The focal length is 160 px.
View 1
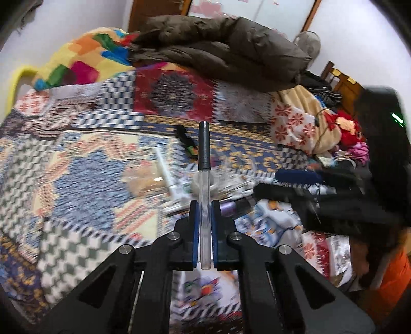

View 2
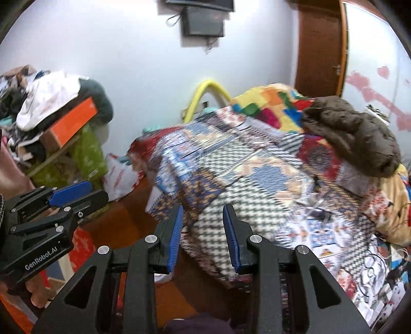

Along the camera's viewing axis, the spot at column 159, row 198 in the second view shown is 51.2 cm out.
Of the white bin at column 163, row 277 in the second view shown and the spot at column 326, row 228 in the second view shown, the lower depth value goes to the spot at column 326, row 228 in the second view shown.
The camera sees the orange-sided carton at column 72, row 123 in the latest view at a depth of 46.8 cm.
